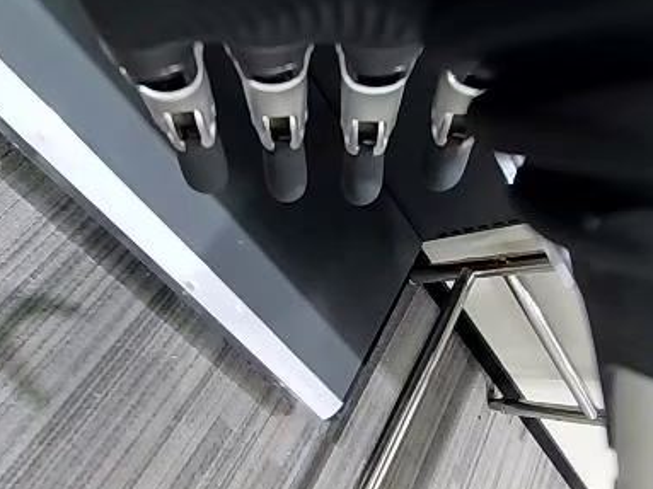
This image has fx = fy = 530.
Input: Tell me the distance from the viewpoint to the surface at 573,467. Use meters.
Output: about 1.330 meters
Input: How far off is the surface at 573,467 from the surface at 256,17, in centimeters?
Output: about 154.5 centimeters
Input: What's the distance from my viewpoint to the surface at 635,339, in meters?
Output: about 0.058 meters
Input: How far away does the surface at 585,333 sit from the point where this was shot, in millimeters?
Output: about 936 millimeters
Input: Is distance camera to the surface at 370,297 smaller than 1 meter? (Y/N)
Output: Y
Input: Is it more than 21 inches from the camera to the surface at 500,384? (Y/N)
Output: Y
